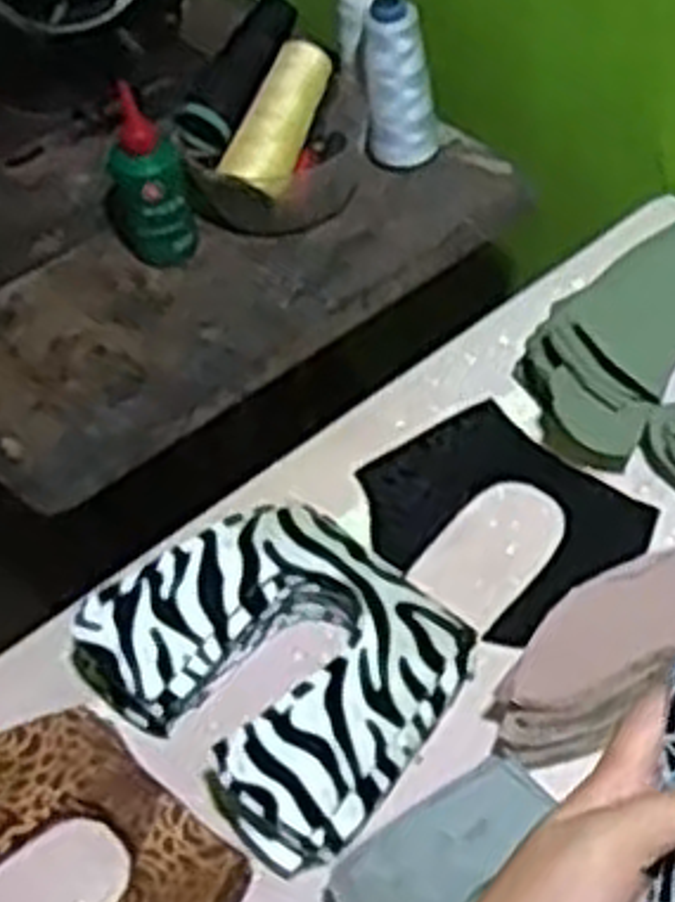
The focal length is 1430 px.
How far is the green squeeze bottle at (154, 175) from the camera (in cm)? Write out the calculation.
Opposite edges: (119, 83), (166, 268)
Physical size ~ 11.8 cm
Size in the image = sqrt((166 - 119)**2 + (268 - 83)**2) = 191 px
Distance from the camera = focal length * physical size / size in the image = 1430 * 11.8 / 191 = 88.3 cm
